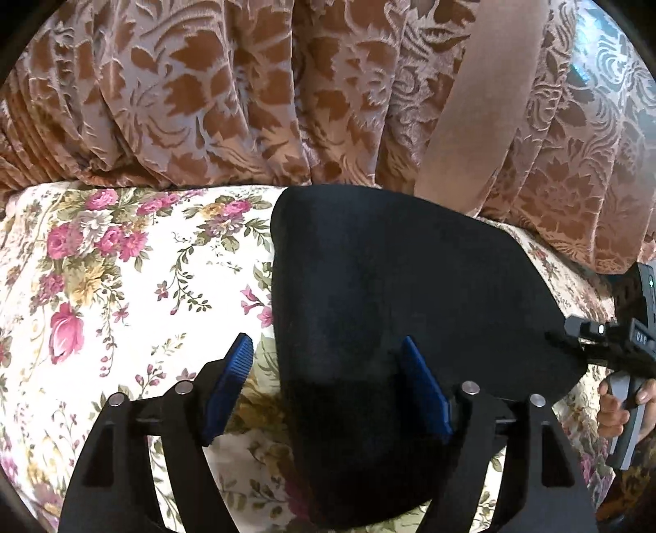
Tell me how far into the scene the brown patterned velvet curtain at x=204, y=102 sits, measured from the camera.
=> about 7.9 inches
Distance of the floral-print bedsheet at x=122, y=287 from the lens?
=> about 6.7 inches
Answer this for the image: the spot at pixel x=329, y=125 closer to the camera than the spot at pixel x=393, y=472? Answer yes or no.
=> no
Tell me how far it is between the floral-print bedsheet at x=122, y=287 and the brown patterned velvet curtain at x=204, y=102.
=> about 8.0 inches
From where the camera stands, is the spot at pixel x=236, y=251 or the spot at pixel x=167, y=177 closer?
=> the spot at pixel x=236, y=251
